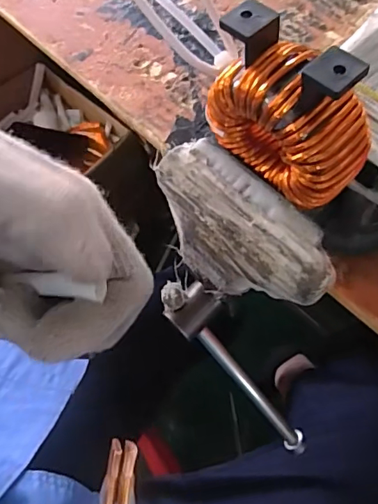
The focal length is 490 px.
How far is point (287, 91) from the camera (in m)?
0.208
